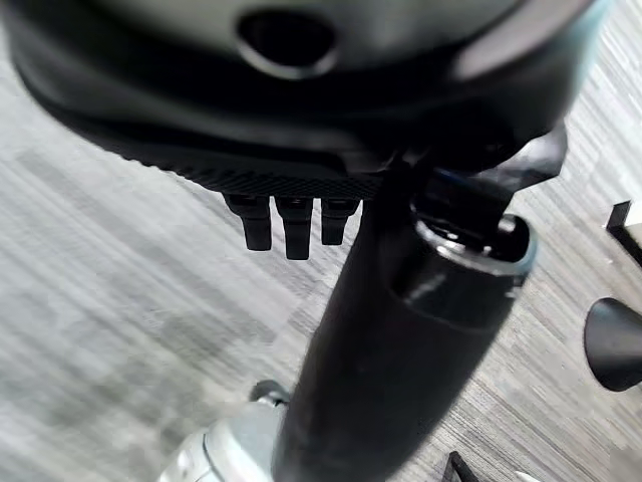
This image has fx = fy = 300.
Please tell me whether the spot at pixel 12,449 or the spot at pixel 427,299 is farther from the camera.

The spot at pixel 12,449.

Now determine: the spot at pixel 453,346 or the spot at pixel 42,430, which is farther from the camera?

The spot at pixel 42,430.

Give an estimate of the distance between the spot at pixel 42,430 and the spot at pixel 453,346.

687 millimeters.

